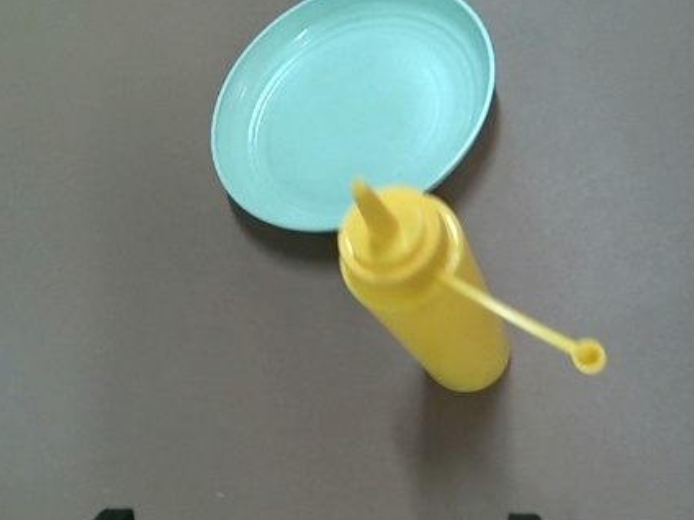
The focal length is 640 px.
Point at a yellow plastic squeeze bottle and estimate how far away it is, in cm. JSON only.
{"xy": [403, 241], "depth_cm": 21.5}
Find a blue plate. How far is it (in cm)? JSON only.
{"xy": [367, 82], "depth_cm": 44.1}
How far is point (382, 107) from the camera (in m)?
0.429
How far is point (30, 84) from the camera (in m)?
0.581
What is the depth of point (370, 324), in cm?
37.9
